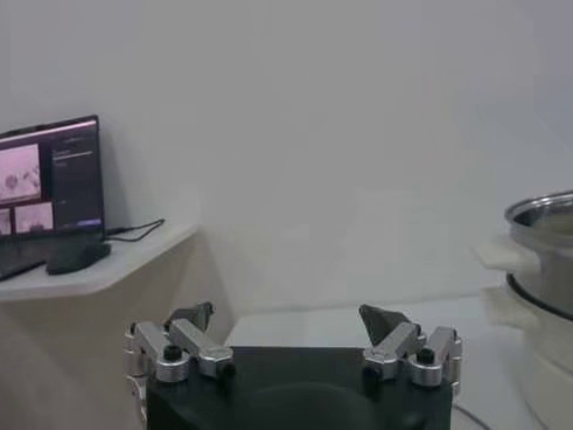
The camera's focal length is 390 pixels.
Prompt: Camera-to-mouse at column 77, row 255 range in centimeters? No need to be exact.
Response: Roughly 54 cm from the viewpoint.

Prompt: How far into the scene is the laptop at column 33, row 177, counting from the camera in centimeters? No need to be exact.
Response: That's 81 cm.

Prompt: Depth check: is the point at column 200, row 286 in front of the point at column 322, row 28 from the camera's point of view? Answer yes or no.
Response: no

Prompt: The mouse at column 77, row 255 and the laptop at column 33, row 177: distance in centimeters? No need to be exact.
Response: It's about 39 cm.

Prompt: Is the point at column 282, row 212 or the point at column 568, row 408 the nearer one?
Response: The point at column 568, row 408 is nearer the lens.

